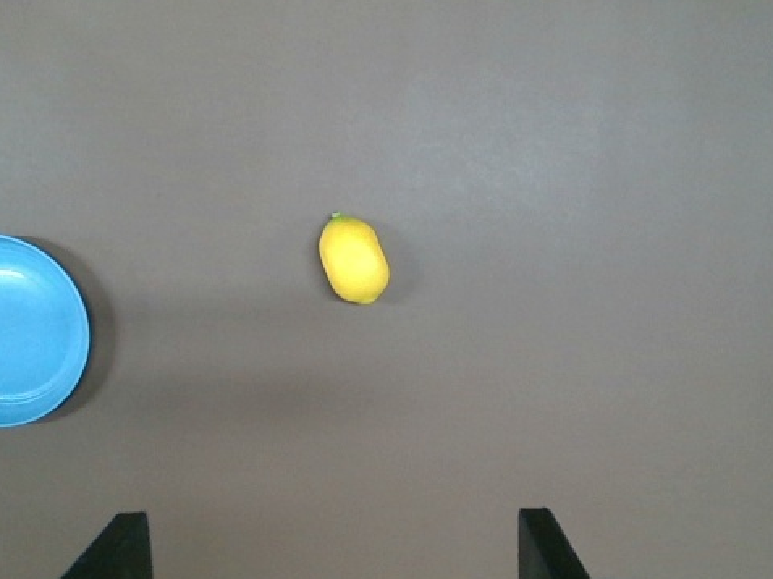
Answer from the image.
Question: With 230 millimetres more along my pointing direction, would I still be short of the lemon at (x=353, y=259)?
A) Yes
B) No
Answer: A

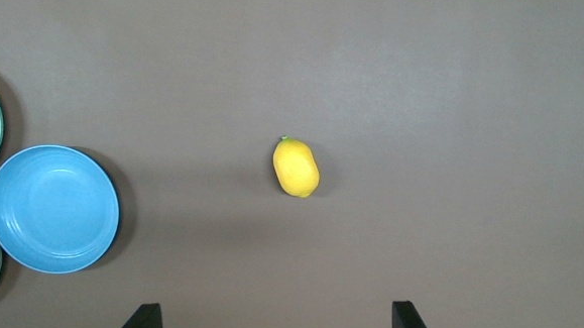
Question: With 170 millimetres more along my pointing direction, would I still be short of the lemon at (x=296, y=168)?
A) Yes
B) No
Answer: A

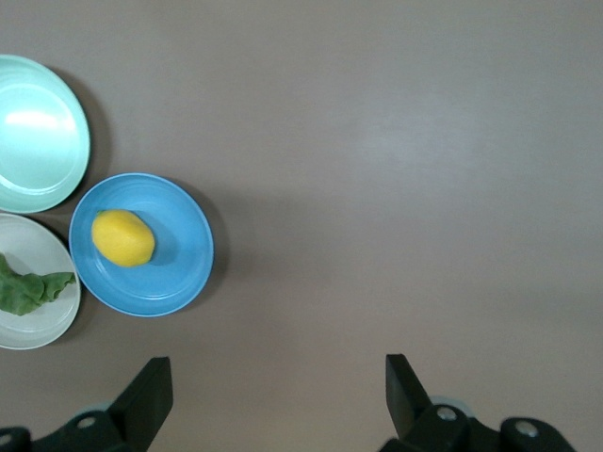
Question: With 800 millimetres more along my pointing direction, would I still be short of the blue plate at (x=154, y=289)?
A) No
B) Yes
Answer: A

